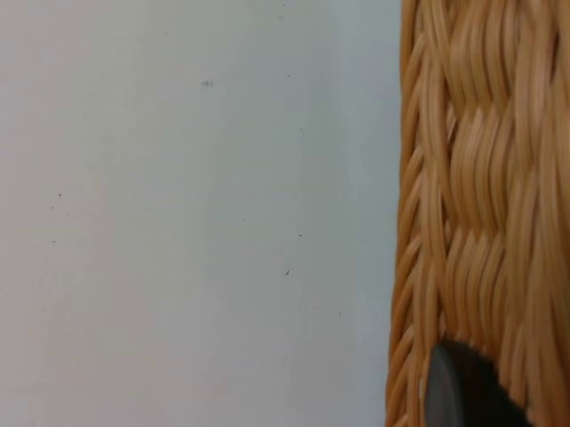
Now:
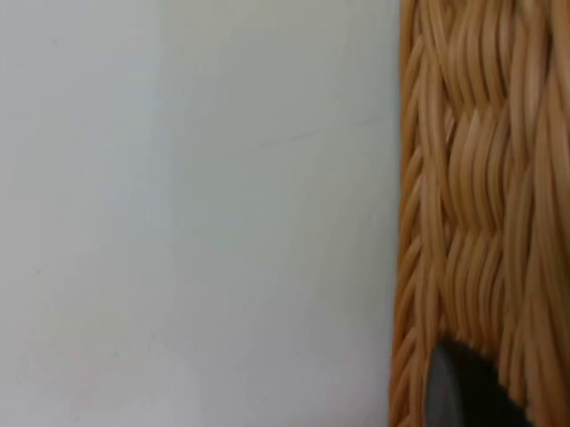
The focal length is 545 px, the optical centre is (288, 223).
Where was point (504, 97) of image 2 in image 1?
moved
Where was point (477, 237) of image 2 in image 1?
moved
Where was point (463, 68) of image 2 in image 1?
moved
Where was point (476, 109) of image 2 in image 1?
moved
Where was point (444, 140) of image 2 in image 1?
moved
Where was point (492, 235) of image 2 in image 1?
moved
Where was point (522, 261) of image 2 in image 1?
moved
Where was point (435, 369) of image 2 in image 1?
on the gripper
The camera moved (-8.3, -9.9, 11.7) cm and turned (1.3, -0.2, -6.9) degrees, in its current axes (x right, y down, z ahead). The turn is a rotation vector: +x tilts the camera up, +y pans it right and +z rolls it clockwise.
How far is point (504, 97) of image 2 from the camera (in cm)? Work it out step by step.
Same point in image 1: it moved, so can't triangulate
Depth by eye ≈ 11.4 cm
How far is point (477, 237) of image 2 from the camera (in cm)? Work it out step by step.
Same point in image 1: it moved, so can't triangulate
Depth by eye ≈ 12.0 cm
